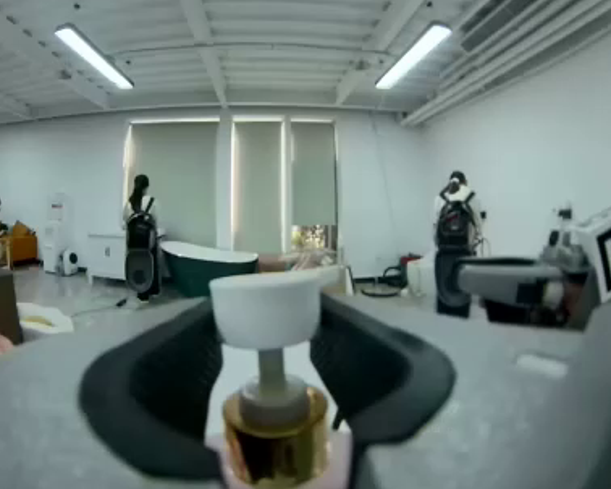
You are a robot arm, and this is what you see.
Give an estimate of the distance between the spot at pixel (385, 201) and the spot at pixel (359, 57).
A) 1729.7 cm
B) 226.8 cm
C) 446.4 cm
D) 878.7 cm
B) 226.8 cm
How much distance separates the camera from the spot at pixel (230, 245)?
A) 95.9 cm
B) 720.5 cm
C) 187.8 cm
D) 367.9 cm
D) 367.9 cm
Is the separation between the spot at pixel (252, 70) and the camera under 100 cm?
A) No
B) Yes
A) No
